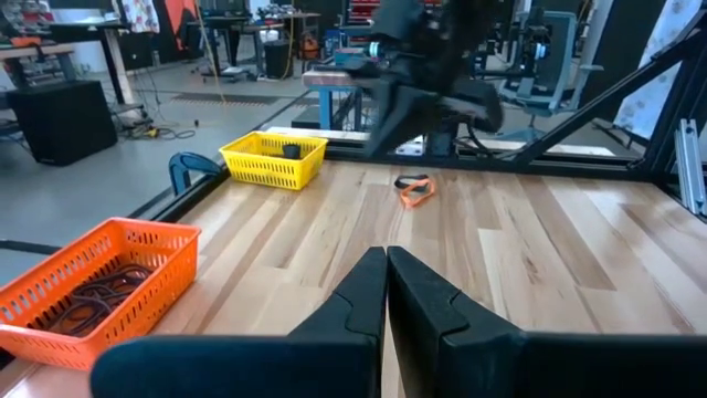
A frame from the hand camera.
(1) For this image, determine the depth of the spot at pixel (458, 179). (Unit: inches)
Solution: 24.4 in
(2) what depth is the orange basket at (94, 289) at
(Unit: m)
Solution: 0.351 m
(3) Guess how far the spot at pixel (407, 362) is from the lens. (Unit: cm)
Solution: 7.9 cm
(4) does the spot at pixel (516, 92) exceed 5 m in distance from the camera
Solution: no
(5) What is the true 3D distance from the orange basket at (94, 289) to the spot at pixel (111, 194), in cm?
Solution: 255.6 cm
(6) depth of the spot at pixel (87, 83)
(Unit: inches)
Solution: 118.2 in
